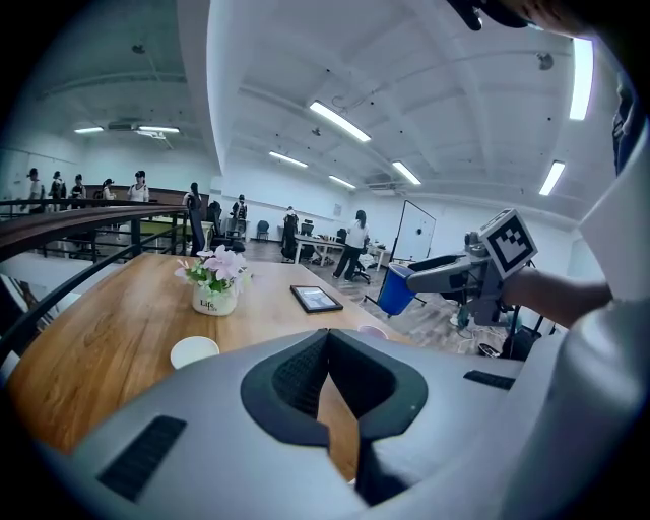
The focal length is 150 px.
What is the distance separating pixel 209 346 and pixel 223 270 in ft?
0.61

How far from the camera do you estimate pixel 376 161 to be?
4.11m

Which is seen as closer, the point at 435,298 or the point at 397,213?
the point at 435,298

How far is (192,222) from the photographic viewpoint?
1301 millimetres

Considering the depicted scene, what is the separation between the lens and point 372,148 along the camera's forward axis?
12.048 feet

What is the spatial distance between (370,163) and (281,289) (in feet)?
17.59

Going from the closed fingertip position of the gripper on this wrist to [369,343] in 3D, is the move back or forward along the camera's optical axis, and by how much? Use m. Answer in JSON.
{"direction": "back", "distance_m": 0.030}

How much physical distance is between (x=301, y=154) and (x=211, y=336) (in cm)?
583.7

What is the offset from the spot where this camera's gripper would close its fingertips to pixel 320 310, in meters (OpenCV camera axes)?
(-0.026, 0.138, 0.427)

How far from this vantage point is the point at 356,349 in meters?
0.08

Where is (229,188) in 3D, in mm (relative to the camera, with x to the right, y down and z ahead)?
(-3363, -2416, 4576)

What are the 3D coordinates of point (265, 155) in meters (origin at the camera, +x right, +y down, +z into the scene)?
(-2.170, -3.695, 4.766)

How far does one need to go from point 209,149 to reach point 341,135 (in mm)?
3003

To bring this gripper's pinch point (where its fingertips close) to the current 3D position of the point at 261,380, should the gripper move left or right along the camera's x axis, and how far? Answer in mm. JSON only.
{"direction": "left", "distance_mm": 34}

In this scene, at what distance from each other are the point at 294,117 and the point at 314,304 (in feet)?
13.97

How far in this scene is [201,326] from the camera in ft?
1.00

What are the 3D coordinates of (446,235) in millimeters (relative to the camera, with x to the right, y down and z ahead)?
(3802, -704, 4070)

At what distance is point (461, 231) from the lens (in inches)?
147.29

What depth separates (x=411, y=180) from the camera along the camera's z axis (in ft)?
12.02

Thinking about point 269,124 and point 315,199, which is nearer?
point 269,124

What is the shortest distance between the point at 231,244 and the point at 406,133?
14.264 feet

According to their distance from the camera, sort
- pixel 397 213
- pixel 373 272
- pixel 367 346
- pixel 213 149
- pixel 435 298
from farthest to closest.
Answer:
pixel 397 213, pixel 373 272, pixel 435 298, pixel 213 149, pixel 367 346

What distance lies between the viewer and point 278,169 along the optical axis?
17.012ft

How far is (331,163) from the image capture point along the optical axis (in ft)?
16.92

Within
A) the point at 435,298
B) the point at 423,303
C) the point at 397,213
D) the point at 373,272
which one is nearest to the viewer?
the point at 423,303

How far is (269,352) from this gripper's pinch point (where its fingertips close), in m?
0.06
